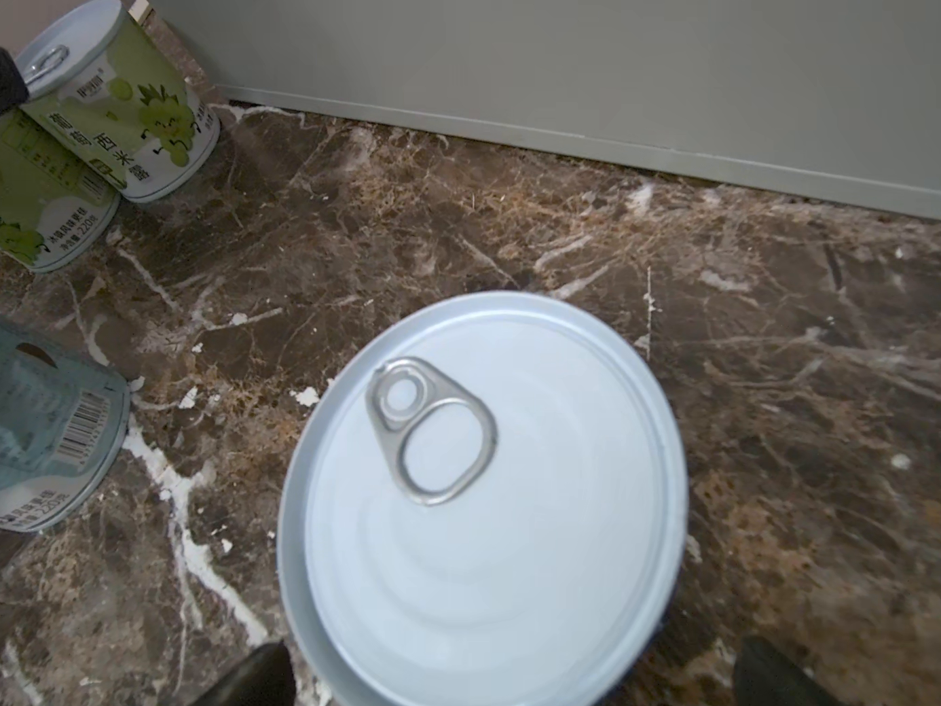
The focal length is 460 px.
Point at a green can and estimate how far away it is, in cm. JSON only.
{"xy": [112, 97], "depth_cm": 23.3}
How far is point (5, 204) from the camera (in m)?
0.243
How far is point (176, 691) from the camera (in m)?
0.149
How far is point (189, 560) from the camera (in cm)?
16.7
